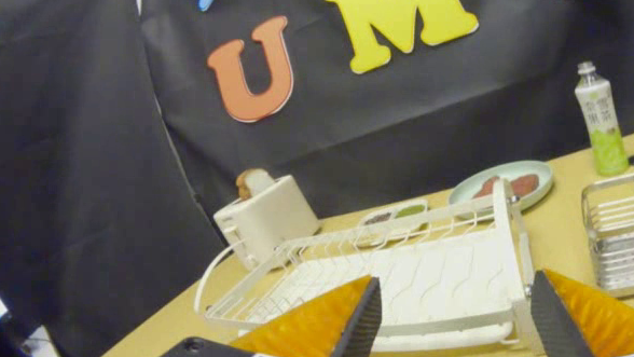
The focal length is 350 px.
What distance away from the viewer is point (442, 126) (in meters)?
0.80

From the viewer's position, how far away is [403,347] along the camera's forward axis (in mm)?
273

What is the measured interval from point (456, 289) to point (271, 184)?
50.0 centimetres

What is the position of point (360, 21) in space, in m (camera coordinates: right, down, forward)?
(0.084, -0.452, 0.798)

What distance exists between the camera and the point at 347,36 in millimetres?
826

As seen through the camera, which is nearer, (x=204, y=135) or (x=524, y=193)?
(x=524, y=193)

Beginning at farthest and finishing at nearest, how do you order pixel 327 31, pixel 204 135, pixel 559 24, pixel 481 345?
1. pixel 204 135
2. pixel 327 31
3. pixel 559 24
4. pixel 481 345

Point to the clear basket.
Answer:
(626, 233)

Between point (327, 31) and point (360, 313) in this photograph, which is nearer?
point (360, 313)

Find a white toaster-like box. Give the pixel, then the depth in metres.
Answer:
(265,217), 0.710 metres

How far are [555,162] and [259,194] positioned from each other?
0.64 m

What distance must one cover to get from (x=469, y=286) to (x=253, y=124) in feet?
2.76

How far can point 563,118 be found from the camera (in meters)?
0.65

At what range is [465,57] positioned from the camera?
2.347 feet

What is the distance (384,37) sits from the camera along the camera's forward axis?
2.586 feet

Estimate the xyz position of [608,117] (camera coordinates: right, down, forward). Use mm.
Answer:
(423, -99, 372)

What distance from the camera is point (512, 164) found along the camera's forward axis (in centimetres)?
63.2

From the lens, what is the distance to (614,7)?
1.597 feet

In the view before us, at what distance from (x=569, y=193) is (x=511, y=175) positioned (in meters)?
0.18

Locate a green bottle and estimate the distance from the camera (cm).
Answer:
(602, 120), 38.2 cm

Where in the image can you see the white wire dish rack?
(402, 274)
